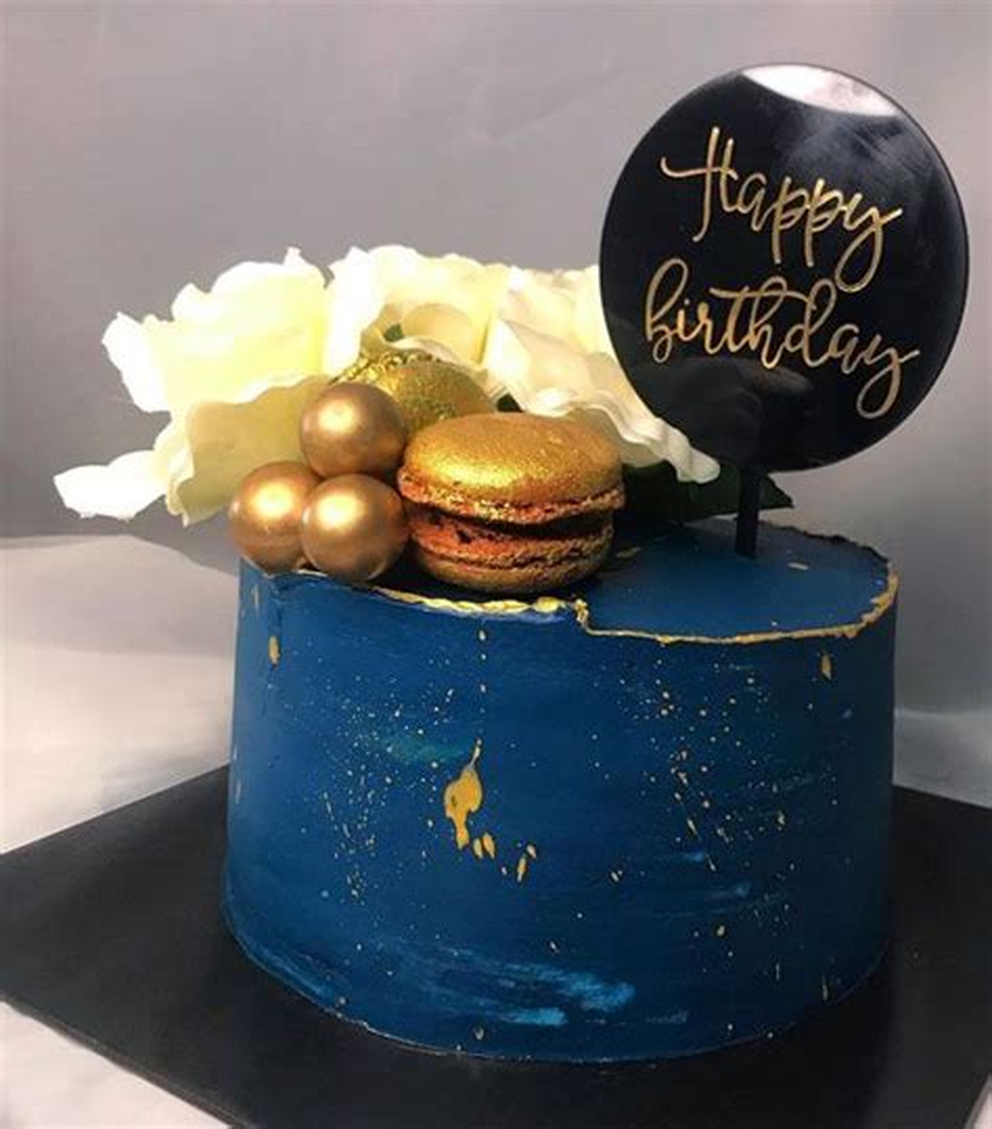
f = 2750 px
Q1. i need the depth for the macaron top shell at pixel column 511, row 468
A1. 0.606 meters

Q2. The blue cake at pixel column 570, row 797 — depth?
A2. 0.611 meters

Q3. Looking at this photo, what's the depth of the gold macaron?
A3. 0.603 meters

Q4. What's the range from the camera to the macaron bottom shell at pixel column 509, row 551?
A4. 0.607 meters

